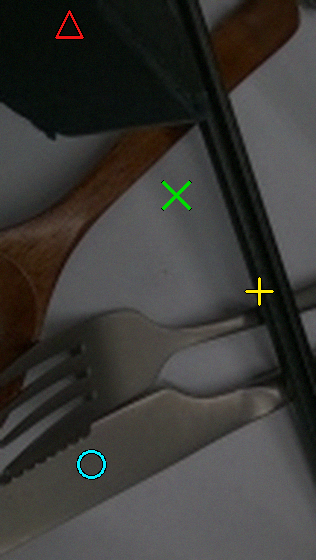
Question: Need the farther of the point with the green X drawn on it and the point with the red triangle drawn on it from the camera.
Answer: the point with the green X drawn on it

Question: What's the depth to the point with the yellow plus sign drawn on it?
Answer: approximately 176 mm

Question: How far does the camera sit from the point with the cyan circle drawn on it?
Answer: approximately 153 mm

